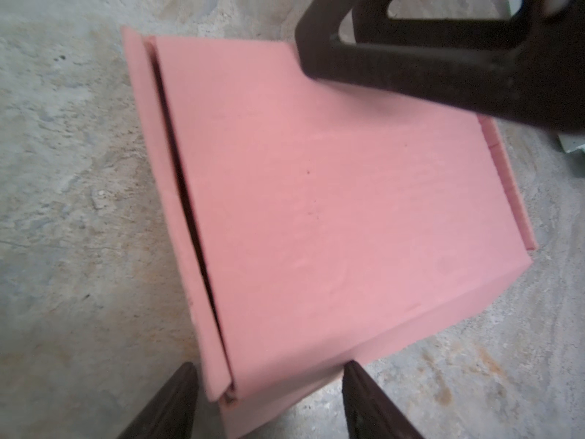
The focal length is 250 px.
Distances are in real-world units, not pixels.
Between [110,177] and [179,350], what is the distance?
73 millimetres

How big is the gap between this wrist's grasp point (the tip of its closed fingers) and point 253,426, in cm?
2.4

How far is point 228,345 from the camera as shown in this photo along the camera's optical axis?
0.062 meters

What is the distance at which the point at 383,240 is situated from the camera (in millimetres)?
92

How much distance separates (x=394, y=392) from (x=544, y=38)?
0.138 m

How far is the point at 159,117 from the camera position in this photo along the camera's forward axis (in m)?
0.069

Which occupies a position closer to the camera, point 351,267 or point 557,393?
point 351,267

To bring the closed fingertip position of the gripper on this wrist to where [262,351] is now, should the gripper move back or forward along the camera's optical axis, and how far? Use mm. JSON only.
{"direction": "back", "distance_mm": 25}

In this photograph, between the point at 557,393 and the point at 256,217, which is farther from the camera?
the point at 557,393

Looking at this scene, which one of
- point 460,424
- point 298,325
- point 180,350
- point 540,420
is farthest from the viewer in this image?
point 540,420

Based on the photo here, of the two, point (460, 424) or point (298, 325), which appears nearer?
point (298, 325)

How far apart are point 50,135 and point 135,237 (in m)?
0.051

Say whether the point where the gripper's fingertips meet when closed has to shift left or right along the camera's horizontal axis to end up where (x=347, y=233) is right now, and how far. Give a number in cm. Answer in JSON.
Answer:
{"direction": "right", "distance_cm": 2.8}

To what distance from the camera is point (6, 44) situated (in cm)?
9.2

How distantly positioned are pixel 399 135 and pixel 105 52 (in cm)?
13.3

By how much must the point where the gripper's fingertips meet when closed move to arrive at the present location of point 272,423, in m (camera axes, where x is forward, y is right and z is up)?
(0.009, 0.001, -0.025)

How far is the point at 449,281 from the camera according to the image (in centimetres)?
10.0

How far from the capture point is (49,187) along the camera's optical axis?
0.287 ft

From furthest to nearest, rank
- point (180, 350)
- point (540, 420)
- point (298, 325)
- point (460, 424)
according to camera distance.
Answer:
point (540, 420) → point (460, 424) → point (180, 350) → point (298, 325)

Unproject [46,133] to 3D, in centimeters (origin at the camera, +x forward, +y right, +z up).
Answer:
(9.1, -9.9, 3.2)

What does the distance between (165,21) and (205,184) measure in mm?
104

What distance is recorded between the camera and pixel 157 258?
0.097 metres

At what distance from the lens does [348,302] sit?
0.263ft

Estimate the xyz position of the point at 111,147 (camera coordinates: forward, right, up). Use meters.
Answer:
(0.099, -0.078, 0.029)

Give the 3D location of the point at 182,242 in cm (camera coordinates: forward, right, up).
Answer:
(6.3, -3.0, -0.6)

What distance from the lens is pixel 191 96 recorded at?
7.6cm

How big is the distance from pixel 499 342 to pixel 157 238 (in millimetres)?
213
